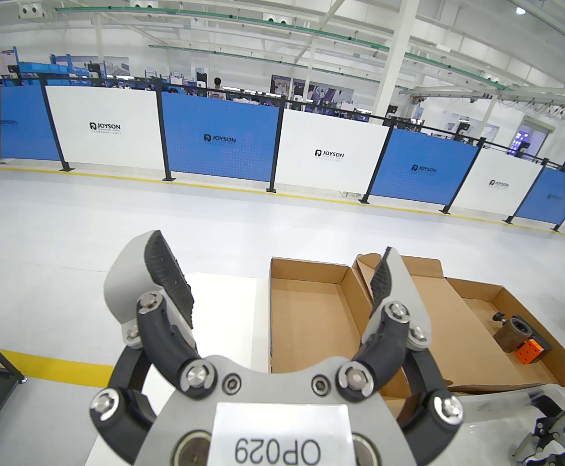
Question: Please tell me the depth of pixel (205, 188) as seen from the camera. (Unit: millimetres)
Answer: roughly 2647 millimetres

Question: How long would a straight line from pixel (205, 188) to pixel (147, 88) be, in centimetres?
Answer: roughly 129.4 centimetres

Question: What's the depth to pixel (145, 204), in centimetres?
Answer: roughly 213.4 centimetres

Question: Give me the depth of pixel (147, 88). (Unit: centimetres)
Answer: roughly 232.6 centimetres

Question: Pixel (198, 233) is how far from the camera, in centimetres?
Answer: roughly 184.7 centimetres

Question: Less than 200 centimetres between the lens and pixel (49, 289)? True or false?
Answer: true

